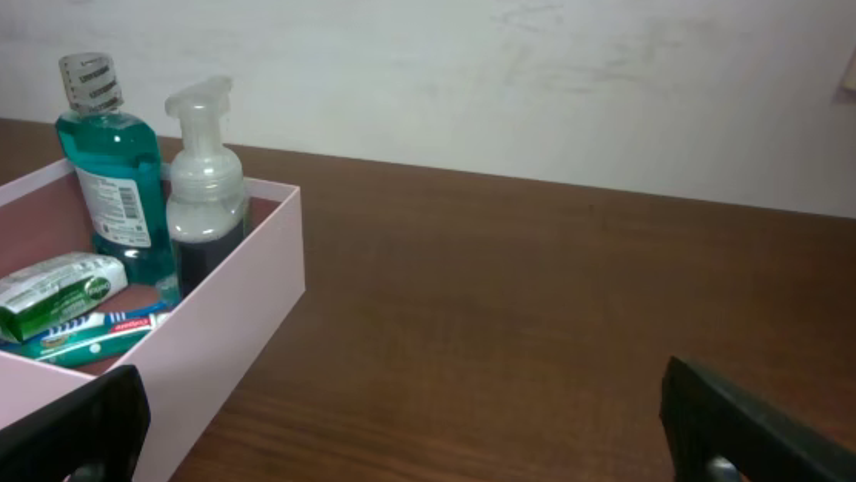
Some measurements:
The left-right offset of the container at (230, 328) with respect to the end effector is 9.1 cm left.
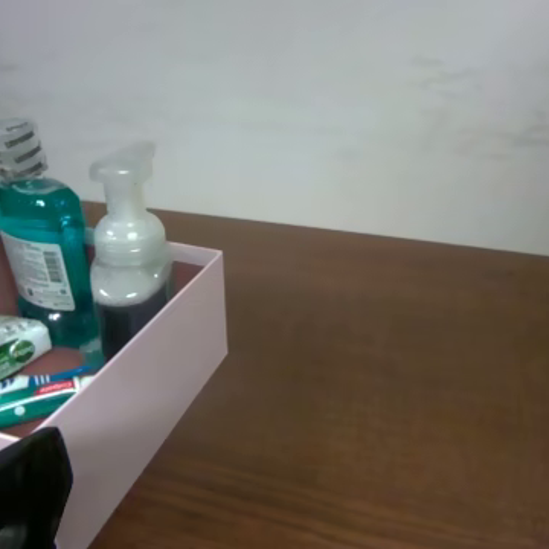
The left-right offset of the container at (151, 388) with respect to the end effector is 9.0 cm left.
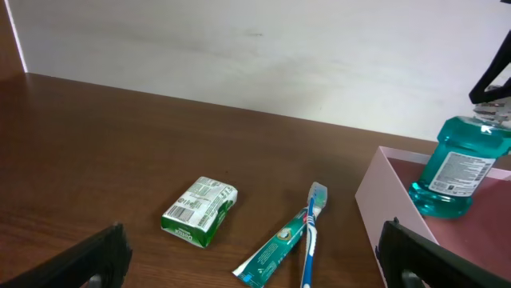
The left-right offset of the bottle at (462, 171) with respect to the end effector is 25.0 cm right.
